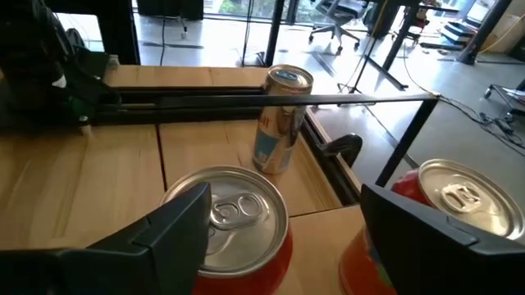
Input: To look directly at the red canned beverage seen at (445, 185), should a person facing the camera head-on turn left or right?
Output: left
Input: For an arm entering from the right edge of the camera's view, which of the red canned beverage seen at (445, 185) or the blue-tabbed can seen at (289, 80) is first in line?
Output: the red canned beverage
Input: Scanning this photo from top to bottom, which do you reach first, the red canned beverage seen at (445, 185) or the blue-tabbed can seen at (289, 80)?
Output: the blue-tabbed can
